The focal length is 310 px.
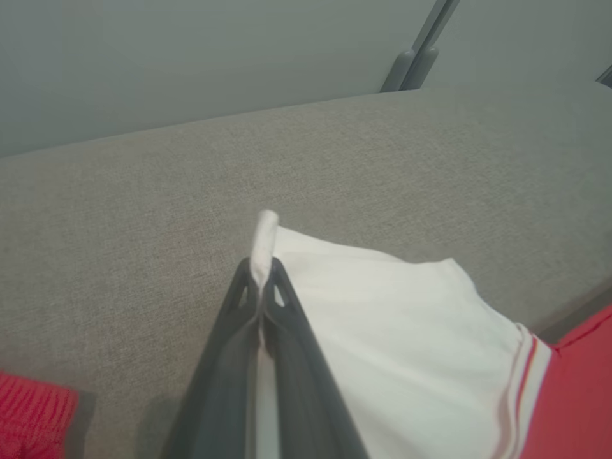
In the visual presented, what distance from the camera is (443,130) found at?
0.32 m

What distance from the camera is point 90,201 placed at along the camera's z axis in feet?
0.57

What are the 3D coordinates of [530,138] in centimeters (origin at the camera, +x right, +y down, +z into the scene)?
(23.8, -9.7, 36.2)

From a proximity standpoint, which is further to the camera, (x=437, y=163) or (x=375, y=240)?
(x=437, y=163)

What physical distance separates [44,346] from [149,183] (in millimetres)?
110

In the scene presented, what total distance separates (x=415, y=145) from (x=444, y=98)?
11.6 cm

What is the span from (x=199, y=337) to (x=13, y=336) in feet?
0.28

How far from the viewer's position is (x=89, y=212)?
170mm

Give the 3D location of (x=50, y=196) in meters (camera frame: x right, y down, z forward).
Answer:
(-0.154, -0.021, 0.170)

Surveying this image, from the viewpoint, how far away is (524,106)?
416 millimetres

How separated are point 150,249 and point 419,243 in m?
0.17

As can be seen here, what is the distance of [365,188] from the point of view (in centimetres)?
24.0

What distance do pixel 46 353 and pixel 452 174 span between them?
30.3 cm

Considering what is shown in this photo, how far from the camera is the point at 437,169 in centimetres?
27.8

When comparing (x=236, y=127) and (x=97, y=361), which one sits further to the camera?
(x=236, y=127)

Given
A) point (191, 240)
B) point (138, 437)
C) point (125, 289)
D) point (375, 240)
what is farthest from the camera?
point (375, 240)

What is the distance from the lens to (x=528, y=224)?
0.27 meters

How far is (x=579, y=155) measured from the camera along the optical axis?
37.6 cm

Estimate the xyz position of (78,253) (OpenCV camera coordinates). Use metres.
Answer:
(-0.122, 0.013, 0.154)

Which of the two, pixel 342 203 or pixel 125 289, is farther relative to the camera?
pixel 342 203

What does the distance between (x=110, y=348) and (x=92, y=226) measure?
2.89 inches

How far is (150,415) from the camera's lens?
0.12 m

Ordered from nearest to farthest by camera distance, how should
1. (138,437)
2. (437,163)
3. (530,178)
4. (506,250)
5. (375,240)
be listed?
(138,437), (375,240), (506,250), (437,163), (530,178)
